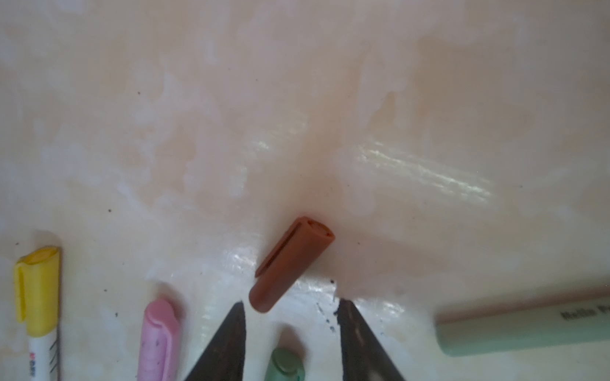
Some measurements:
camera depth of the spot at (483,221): 9.2 cm
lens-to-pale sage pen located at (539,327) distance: 9.3 cm
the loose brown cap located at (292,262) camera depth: 9.3 cm
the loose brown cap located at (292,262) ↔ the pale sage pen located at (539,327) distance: 8.8 cm
